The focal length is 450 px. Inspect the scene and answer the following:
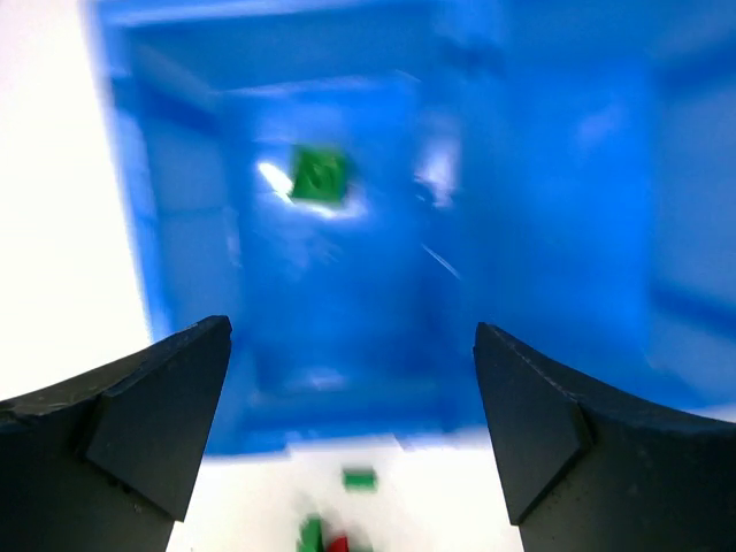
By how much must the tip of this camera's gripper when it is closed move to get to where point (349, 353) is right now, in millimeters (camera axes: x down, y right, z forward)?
(35, -7, 169)

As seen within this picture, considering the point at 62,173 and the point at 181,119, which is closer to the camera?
the point at 181,119

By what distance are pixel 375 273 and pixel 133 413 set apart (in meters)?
0.226

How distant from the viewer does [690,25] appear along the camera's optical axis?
0.233 metres

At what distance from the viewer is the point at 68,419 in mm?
71

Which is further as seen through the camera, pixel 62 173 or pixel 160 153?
pixel 62 173

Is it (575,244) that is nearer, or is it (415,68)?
(415,68)

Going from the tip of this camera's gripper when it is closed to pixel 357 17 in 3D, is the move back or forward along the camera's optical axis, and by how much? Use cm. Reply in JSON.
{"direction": "forward", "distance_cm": 4.0}

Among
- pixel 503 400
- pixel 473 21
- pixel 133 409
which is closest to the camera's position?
pixel 133 409

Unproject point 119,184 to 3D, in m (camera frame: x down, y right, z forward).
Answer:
(-0.064, -0.168, 0.302)

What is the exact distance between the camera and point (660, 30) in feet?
0.786

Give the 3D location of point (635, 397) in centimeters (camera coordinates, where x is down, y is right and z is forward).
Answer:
(2.3, 5.2, 8.6)

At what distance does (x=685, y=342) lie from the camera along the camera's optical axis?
0.274 meters

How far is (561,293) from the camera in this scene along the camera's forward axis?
1.020ft

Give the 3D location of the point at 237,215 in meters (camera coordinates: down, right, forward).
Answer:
(-0.043, -0.087, 0.301)

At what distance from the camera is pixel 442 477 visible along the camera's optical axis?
1.112 feet

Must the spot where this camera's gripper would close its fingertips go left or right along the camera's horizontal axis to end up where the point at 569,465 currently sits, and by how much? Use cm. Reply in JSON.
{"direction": "right", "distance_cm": 4.2}

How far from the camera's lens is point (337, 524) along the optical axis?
346mm

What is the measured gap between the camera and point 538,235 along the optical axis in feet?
0.998

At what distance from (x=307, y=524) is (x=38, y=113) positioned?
0.343 meters

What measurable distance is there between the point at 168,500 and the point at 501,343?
0.303ft

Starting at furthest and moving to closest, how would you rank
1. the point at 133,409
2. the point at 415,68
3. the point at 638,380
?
the point at 638,380
the point at 415,68
the point at 133,409

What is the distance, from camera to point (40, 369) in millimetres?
326

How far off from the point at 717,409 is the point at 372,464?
0.731 feet

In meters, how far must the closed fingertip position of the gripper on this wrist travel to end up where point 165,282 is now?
0.103

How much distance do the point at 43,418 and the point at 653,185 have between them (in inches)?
13.15

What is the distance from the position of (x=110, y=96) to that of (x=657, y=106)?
0.305 metres
